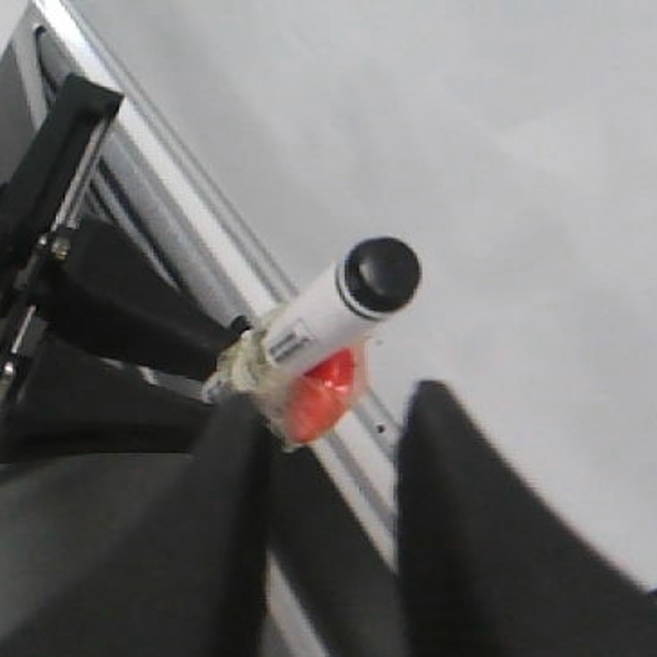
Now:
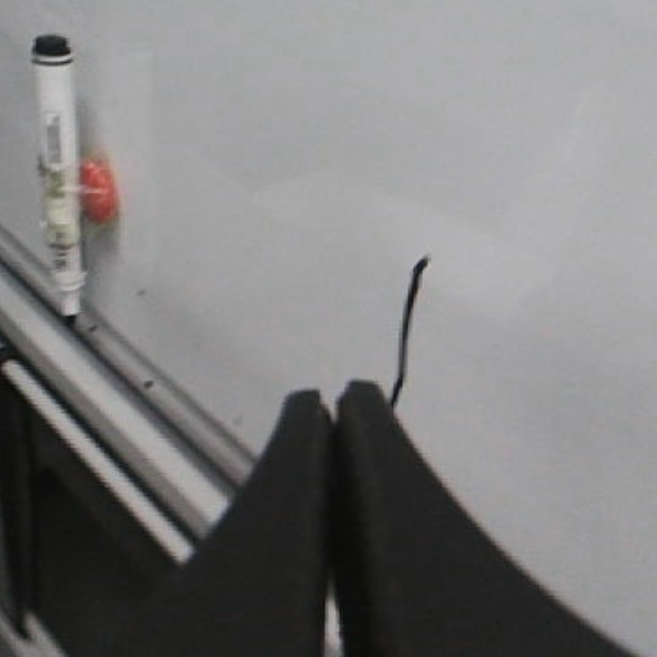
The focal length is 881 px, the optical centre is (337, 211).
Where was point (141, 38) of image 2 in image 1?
[393, 101]
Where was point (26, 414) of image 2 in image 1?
hidden
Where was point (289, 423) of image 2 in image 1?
on the gripper
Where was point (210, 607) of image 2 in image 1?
on the gripper
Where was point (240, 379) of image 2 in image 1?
hidden
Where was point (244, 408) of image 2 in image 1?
hidden
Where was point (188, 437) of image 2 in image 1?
hidden
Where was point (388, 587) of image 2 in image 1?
on the gripper
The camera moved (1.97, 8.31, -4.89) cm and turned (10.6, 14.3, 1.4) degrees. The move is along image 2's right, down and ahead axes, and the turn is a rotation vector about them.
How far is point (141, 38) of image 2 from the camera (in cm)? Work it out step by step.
Match in image 1: (393, 101)
Lens distortion: small
With the camera's turn undone = (393, 101) rotated by (-10.6, -14.3, -1.4) degrees = (170, 266)
Disparity in y = 266 - 38 = 228 px
Pixels from centre = 266 - 211 = 55 px
Depth = (focal length * move down - pixels from centre * move ahead) / disparity = (881 * 8.31 - 55 * (-4.89)) / 228 = (7321.11 - (-268.95)) / 228 = 7590.06 / 228 = 33.3 cm
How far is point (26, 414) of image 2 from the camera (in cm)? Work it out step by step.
Match in image 1: hidden, so can't triangulate
Estimated depth ~ 57.4 cm
